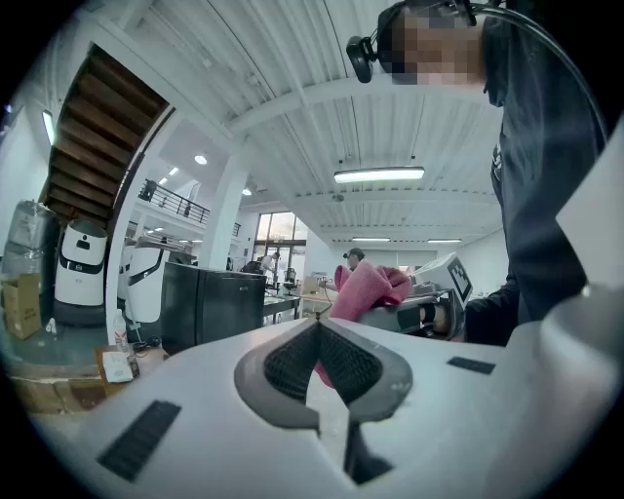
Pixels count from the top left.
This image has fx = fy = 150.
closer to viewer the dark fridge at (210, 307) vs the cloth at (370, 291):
the cloth
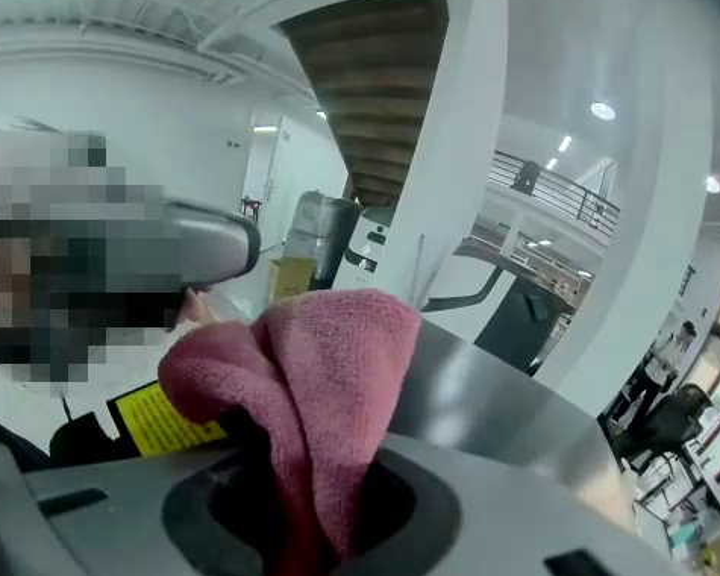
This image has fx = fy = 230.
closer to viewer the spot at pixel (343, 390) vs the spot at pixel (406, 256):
the spot at pixel (343, 390)
